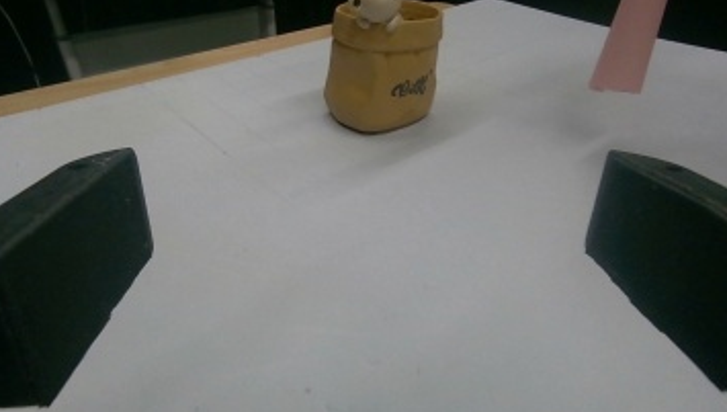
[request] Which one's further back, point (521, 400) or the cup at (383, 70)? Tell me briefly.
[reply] Depth comparison of point (521, 400) and the cup at (383, 70): the farther is the cup at (383, 70).
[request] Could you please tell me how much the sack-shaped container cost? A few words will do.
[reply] Can't tell from the photo.
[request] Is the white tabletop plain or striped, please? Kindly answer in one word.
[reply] Plain
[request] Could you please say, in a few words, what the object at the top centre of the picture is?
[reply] A tan sack-shaped container
